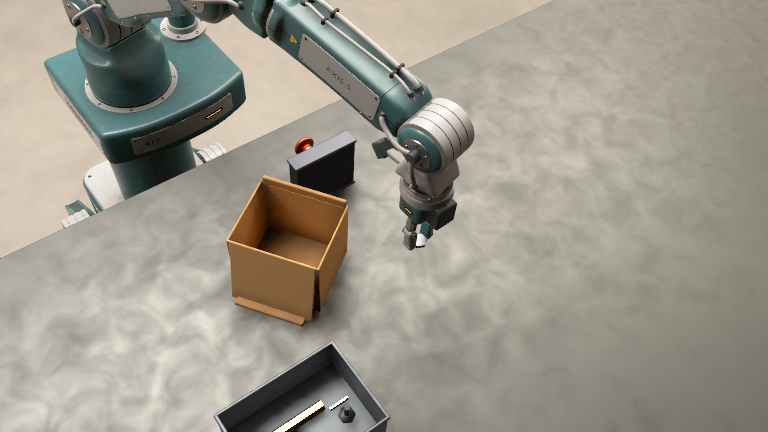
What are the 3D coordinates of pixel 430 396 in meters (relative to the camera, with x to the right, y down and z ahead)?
(0.066, 0.255, 0.983)

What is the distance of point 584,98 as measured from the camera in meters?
1.364

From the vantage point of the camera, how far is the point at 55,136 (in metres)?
2.299

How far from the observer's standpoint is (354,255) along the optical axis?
111.5 centimetres

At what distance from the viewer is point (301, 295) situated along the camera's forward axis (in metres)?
1.002

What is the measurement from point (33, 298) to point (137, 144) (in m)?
0.340

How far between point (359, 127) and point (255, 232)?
0.316 metres

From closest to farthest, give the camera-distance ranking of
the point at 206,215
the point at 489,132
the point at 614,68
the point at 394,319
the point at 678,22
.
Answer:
1. the point at 394,319
2. the point at 206,215
3. the point at 489,132
4. the point at 614,68
5. the point at 678,22

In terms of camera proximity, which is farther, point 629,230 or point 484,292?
point 629,230

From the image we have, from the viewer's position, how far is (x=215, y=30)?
2660 millimetres

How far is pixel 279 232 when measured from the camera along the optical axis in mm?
1129

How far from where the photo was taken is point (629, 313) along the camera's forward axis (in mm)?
1082

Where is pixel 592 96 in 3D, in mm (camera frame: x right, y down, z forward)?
(410, -235, 1369)

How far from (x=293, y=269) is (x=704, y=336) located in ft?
2.080

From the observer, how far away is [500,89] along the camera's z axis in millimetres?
1365

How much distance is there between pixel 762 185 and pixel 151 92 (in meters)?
1.113

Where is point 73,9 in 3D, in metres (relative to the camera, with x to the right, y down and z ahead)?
(-0.496, -0.330, 1.112)

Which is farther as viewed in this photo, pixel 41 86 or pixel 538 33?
pixel 41 86

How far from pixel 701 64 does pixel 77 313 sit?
127.4cm

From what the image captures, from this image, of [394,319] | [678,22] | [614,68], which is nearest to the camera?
[394,319]

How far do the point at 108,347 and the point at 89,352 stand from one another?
26mm

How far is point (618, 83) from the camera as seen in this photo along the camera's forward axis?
54.95 inches

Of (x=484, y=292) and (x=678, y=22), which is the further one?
(x=678, y=22)
